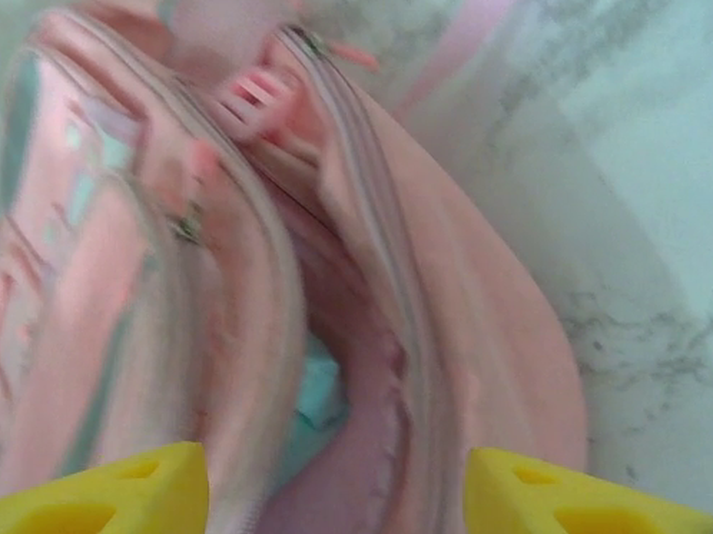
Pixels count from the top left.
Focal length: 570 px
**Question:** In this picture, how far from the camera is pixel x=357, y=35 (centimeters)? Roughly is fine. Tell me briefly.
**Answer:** Seen from the camera, pixel x=357, y=35 lies at a depth of 31 cm.

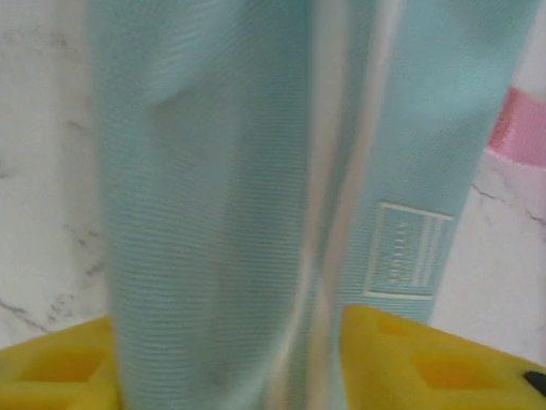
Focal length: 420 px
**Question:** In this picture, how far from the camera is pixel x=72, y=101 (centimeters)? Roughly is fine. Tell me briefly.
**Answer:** Seen from the camera, pixel x=72, y=101 lies at a depth of 12 cm.

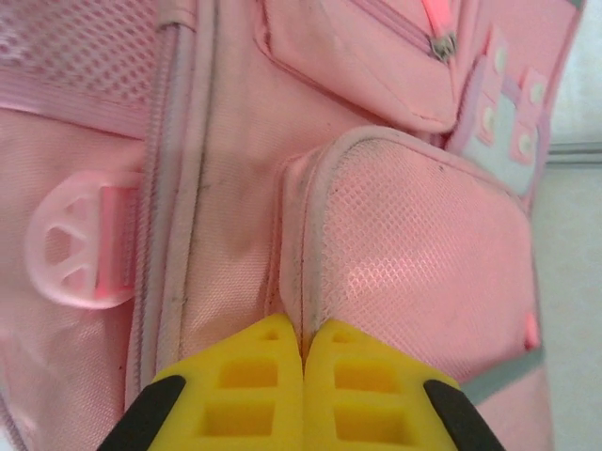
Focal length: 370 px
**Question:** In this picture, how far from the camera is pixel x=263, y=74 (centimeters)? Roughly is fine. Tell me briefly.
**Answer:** Seen from the camera, pixel x=263, y=74 lies at a depth of 10 cm.

